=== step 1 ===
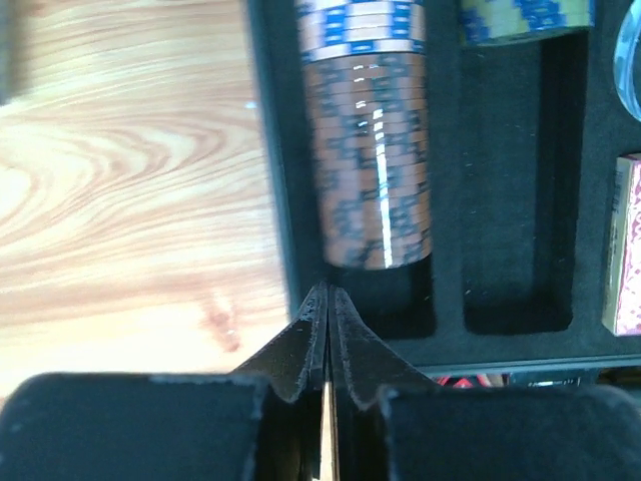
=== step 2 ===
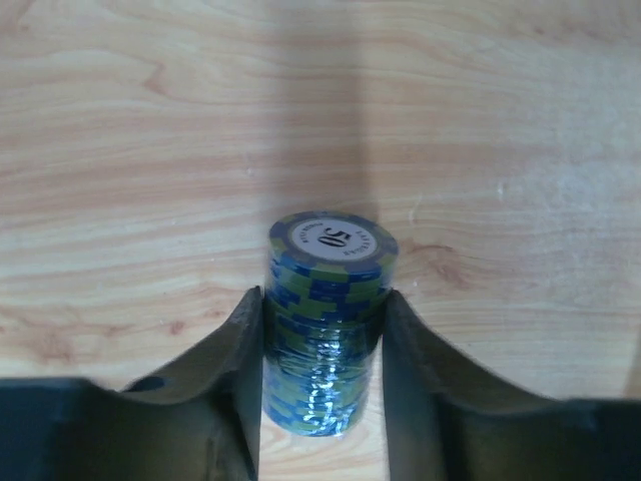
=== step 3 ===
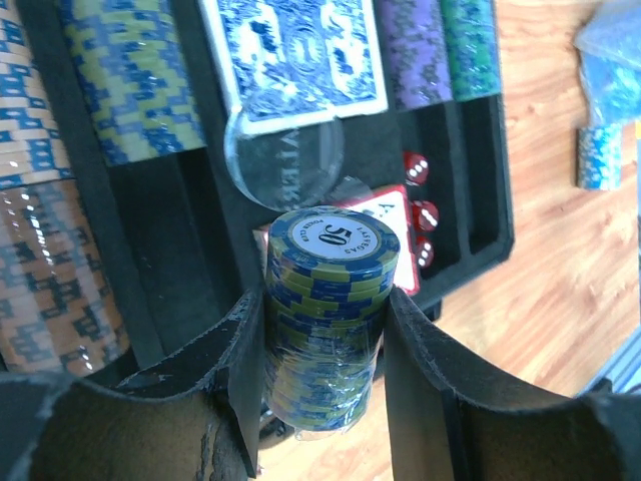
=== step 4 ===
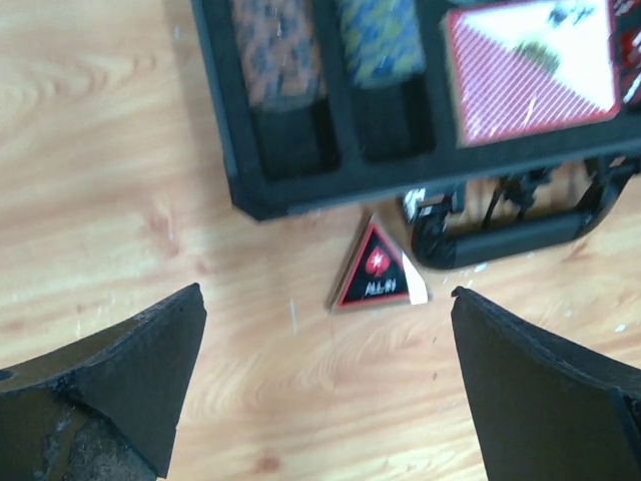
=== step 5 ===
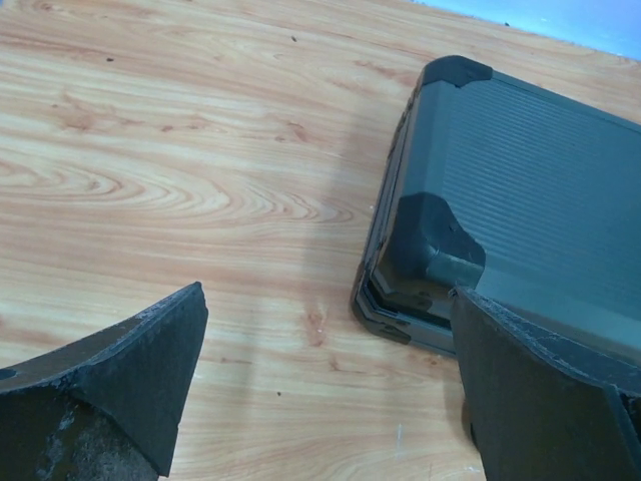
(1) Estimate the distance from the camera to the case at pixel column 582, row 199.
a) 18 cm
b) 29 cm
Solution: b) 29 cm
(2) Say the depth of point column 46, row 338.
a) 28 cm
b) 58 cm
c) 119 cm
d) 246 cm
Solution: a) 28 cm
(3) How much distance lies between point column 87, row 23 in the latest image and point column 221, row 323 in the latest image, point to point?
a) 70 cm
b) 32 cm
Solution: b) 32 cm
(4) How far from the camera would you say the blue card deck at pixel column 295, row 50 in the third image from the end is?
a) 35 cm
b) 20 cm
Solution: b) 20 cm
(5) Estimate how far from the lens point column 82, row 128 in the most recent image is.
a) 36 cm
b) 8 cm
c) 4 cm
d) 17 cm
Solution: a) 36 cm
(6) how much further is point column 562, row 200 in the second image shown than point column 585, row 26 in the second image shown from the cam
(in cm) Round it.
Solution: 2 cm
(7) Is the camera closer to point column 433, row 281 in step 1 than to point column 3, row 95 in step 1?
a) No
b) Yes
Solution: b) Yes
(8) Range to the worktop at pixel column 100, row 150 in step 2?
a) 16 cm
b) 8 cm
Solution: a) 16 cm
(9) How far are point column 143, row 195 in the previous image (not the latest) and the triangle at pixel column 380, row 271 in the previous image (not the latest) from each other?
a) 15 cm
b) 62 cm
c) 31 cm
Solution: a) 15 cm
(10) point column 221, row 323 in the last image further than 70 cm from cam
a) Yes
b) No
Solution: b) No
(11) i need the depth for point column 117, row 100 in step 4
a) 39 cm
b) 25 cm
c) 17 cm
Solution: b) 25 cm
